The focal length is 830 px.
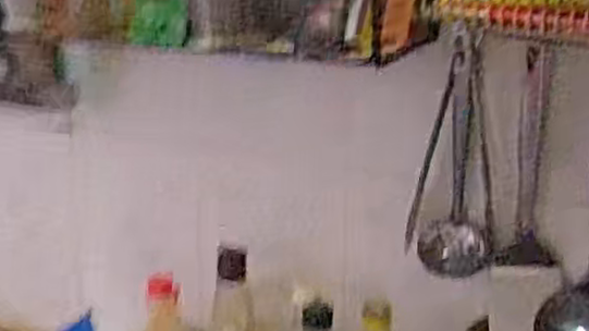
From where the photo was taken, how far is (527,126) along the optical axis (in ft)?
2.798

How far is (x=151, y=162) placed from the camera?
48.08 inches

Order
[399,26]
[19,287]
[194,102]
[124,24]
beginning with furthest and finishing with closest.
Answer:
[19,287], [194,102], [124,24], [399,26]

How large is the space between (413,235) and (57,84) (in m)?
0.572

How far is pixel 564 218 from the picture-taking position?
877 mm

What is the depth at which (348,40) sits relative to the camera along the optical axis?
0.815 meters

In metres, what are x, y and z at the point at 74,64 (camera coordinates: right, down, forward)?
(-0.308, -0.142, 1.214)

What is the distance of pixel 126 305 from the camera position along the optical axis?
4.179 ft

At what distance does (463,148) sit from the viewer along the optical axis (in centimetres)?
89.4

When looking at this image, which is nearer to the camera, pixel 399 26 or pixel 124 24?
pixel 399 26

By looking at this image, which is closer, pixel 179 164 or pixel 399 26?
pixel 399 26

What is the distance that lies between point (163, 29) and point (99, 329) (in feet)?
1.916

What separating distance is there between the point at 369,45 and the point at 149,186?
1.749 feet

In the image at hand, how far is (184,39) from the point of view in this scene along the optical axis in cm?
86.6

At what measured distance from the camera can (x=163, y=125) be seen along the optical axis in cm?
119.2

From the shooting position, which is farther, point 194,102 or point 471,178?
point 194,102

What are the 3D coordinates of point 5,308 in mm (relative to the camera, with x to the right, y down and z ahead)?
(-450, 225, 1360)

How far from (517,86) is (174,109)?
511 mm

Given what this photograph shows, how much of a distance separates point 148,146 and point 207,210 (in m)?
0.127

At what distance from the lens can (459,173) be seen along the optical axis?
2.959 ft

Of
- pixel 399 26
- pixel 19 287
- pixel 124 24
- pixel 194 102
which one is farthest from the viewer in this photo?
pixel 19 287

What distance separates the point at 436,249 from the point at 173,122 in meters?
0.444

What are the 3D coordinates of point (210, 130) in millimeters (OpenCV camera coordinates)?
(-113, -48, 1152)
